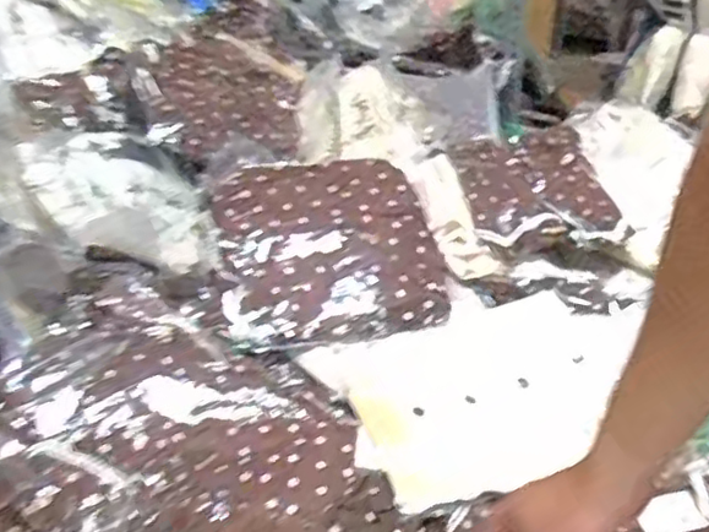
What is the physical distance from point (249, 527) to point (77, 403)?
234 mm

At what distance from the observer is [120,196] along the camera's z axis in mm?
1034

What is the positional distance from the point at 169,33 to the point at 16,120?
310 mm

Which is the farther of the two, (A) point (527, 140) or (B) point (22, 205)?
(A) point (527, 140)

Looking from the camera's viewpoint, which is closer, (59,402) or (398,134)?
(59,402)

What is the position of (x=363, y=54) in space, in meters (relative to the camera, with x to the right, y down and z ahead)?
(0.016, -0.398, 1.455)

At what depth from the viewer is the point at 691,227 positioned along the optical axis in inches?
15.59

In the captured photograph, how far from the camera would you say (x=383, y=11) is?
258.5cm

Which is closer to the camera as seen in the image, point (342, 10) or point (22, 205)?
point (22, 205)

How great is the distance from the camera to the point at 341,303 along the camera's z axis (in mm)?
853

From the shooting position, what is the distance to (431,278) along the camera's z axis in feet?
2.883

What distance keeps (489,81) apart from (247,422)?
815mm

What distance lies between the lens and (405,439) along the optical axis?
0.776 meters

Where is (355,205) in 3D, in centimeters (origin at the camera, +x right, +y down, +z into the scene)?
(0.2, -7.1, 91.2)

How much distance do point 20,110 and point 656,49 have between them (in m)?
0.976

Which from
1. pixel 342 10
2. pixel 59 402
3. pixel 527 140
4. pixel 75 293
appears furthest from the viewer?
pixel 342 10

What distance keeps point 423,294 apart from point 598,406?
0.221m

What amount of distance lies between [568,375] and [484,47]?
103.6 centimetres

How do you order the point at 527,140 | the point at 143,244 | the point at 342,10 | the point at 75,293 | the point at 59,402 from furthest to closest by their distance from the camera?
the point at 342,10 > the point at 527,140 > the point at 143,244 > the point at 75,293 > the point at 59,402

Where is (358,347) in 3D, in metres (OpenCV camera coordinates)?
(0.004, 0.089, 0.842)

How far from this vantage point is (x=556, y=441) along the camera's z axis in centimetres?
77.2

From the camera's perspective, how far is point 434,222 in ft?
3.065

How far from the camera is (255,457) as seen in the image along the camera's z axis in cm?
72.7
